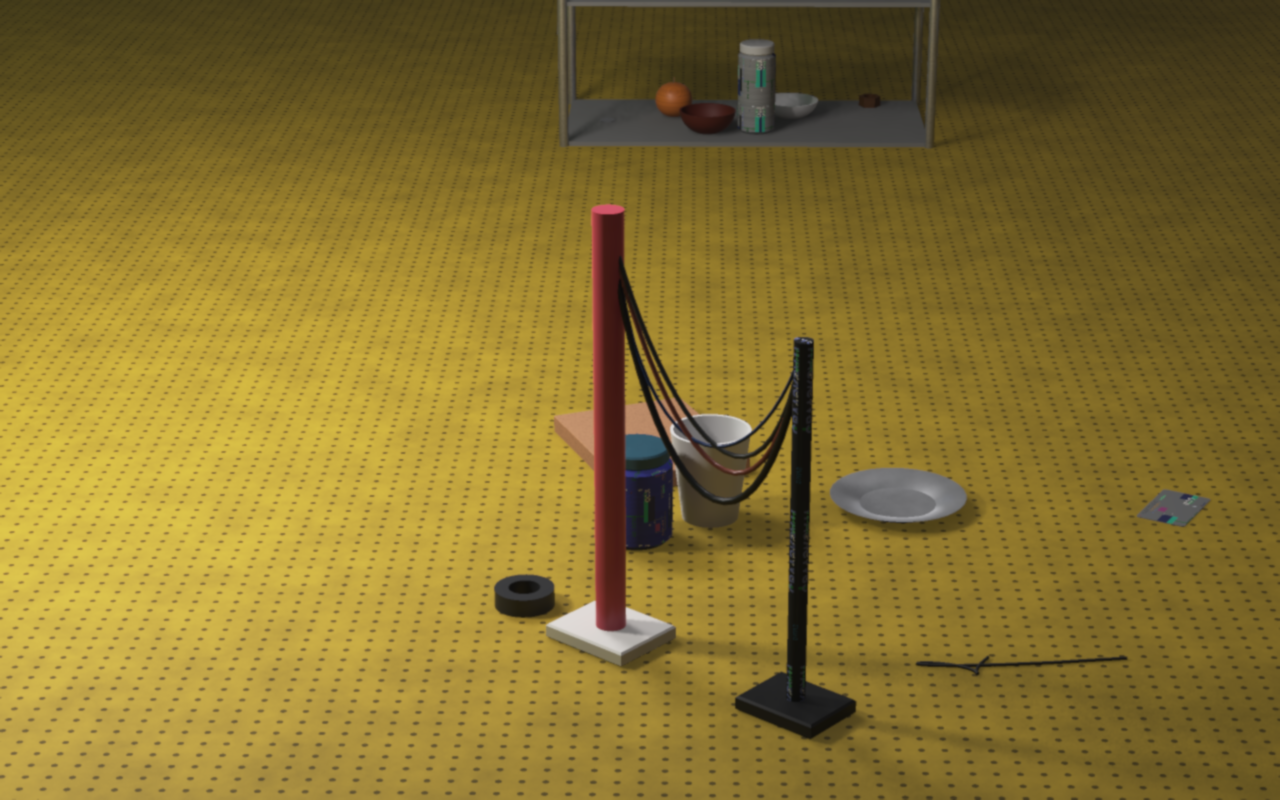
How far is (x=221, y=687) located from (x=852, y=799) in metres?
0.608

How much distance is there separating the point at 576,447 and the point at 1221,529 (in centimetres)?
72.3

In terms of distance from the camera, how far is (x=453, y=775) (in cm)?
218.2

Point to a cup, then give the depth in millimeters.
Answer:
(707, 474), 2640 millimeters

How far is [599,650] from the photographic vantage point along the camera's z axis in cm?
238.4

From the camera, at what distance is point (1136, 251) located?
3.560 m

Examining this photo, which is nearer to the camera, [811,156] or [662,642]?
[662,642]

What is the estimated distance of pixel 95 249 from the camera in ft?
11.742

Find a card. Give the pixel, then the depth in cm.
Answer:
(1173, 508), 271.4 cm

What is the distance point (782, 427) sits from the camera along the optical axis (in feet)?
7.209

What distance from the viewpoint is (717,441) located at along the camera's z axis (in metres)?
2.706

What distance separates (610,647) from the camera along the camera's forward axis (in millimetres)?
2377

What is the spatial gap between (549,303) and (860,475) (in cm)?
72.1

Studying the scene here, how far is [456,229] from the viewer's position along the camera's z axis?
3664mm

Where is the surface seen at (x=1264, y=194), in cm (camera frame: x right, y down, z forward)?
(95.2, -31.3, 382.2)

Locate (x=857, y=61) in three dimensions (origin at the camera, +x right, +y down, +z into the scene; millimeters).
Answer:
(401, -625, 4625)

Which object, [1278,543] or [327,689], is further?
[1278,543]

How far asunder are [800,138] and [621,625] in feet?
6.006

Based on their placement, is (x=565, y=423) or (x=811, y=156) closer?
(x=565, y=423)
